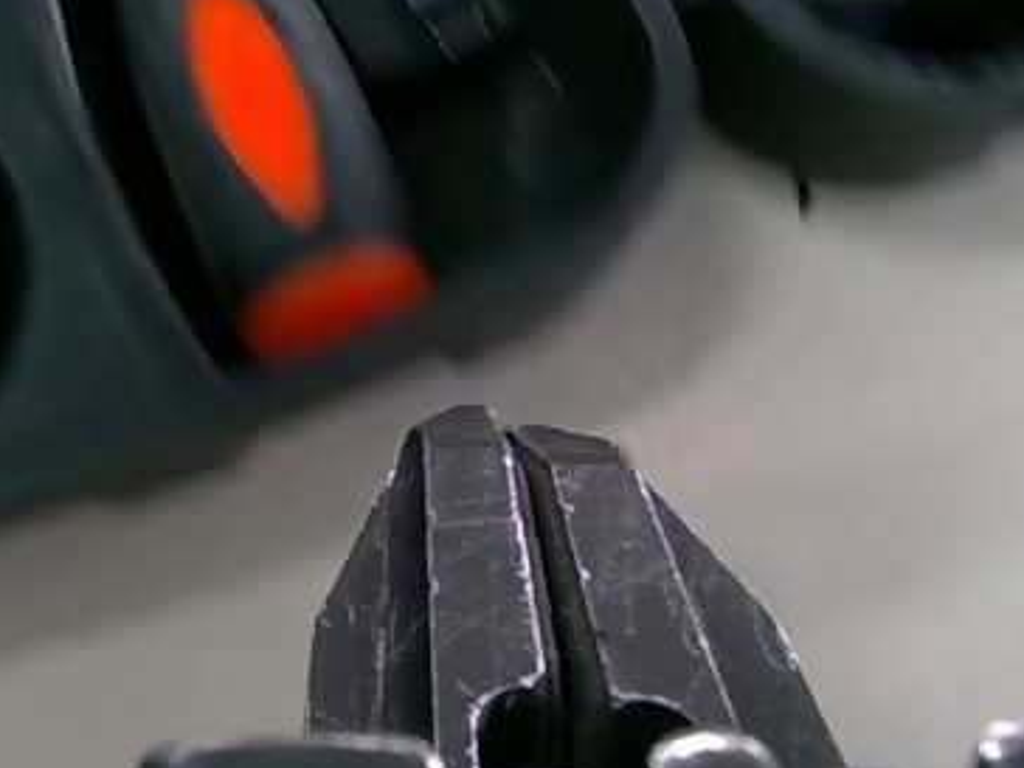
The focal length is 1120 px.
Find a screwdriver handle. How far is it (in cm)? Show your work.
Position in the image: (257, 119)
Opposite edges: (132, 76), (311, 0)
Span in pixels = sqrt((311 - 132)^2 + (76 - 0)^2) = 194 px
Real span: about 2.3 cm
Distance = focal length * real span / span in pixels = 1120 * 2.3 / 194 = 13.3 cm
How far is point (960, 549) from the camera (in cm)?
13.1
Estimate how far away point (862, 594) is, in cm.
12.8
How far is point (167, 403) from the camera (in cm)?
11.2
